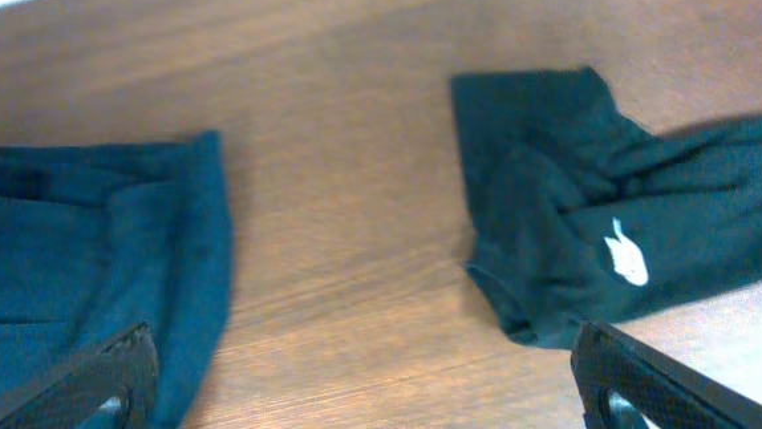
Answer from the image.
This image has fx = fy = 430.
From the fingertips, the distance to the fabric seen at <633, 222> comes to 298 millimetres.
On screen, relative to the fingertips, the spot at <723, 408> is lower.
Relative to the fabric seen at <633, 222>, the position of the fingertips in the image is lower.
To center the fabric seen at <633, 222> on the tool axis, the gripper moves 197 millimetres right and 88 millimetres down.
